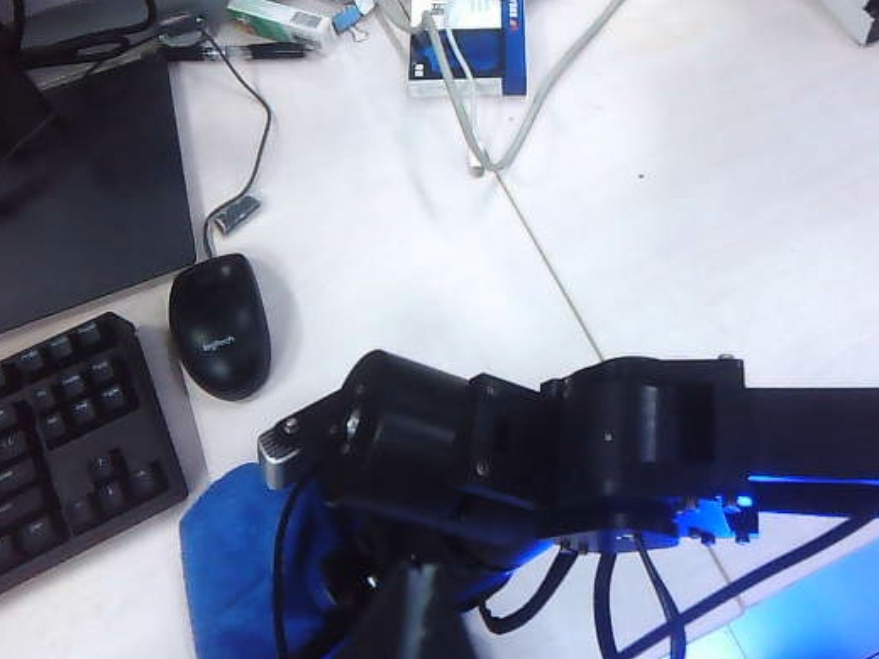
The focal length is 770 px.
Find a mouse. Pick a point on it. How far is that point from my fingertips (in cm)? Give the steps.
Where the fingertips would meet: pixel (418, 576), depth ≈ 9.5 cm
Mouse: pixel (219, 326), depth ≈ 51.6 cm
Ahead = object depth - fingertip depth = 51.6 - 9.5 = 42.1 cm
Right of the fingertips ≈ -17.5 cm
Down from the fingertips ≈ 0.1 cm
Distance = sqrt(ahead^2 + right^2 + down^2) = sqrt(42.1^2 + (-17.5)^2 + 0.1^2) = 45.6 cm
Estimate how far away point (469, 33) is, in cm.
64.6
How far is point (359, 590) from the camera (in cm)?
36.1
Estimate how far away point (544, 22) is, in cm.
67.8
